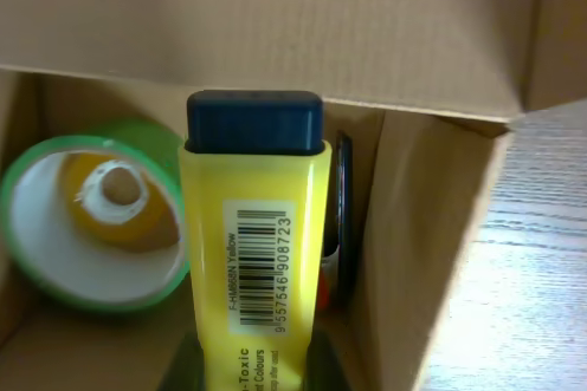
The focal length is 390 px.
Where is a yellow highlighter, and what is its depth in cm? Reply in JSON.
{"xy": [256, 151], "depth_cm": 6.4}
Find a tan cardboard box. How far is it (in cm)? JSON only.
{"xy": [430, 67], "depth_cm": 10.7}
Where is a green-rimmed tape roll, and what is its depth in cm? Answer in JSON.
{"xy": [103, 279], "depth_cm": 20.8}
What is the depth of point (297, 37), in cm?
10.6
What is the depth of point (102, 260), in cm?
21.6
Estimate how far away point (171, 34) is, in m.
0.106
